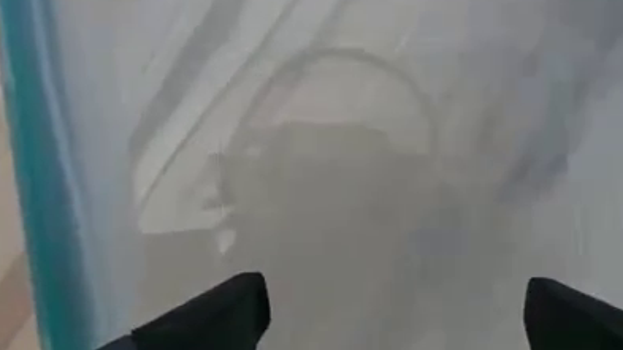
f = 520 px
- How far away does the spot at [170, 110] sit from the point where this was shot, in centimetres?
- It's 15.8cm away.
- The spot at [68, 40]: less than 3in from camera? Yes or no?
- no
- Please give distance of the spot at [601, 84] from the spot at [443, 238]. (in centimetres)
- Roughly 6.9cm.
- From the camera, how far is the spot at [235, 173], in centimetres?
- The spot at [235, 173] sits about 15.8cm away.
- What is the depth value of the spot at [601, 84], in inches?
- Close to 6.2in.
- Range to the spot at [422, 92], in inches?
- 6.2in.
